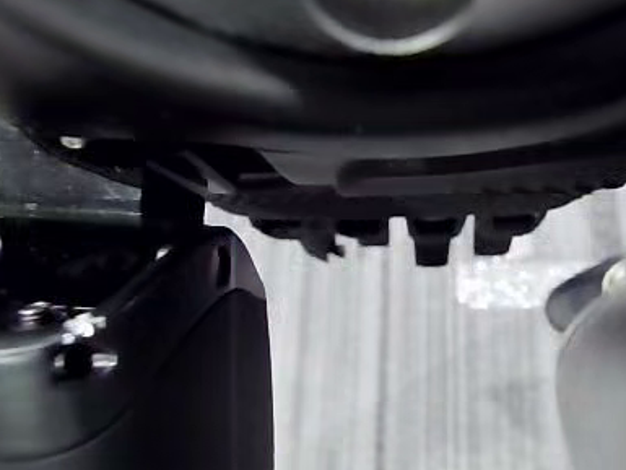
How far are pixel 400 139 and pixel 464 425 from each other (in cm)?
55.0

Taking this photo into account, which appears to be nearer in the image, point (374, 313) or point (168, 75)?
point (168, 75)

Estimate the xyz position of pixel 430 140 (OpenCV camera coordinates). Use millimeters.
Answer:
(14, -11, 57)

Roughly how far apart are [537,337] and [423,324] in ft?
0.431

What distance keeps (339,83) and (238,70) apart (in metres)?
0.011

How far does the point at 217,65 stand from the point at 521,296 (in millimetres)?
576

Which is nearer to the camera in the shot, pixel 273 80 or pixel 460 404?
pixel 273 80

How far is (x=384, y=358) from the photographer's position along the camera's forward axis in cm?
57.2

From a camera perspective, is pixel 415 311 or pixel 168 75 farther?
pixel 415 311

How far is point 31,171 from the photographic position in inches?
2.53

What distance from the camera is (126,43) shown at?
0.167 ft

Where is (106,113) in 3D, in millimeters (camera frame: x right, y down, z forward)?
(-22, -13, 56)

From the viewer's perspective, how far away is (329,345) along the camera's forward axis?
59.3 cm

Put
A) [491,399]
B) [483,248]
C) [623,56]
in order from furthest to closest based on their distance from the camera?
[491,399] → [483,248] → [623,56]

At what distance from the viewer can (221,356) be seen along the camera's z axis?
72 millimetres

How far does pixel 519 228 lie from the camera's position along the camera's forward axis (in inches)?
3.47

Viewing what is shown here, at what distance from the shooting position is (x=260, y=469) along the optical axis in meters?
0.085

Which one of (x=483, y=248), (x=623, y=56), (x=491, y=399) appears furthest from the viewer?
(x=491, y=399)

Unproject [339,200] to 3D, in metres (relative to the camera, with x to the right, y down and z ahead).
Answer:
(0.004, -0.005, 0.077)

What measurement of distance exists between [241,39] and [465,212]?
47 millimetres

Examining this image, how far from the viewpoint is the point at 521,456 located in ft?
1.668

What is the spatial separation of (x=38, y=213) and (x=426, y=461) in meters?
0.556

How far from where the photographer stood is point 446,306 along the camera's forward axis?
577 millimetres
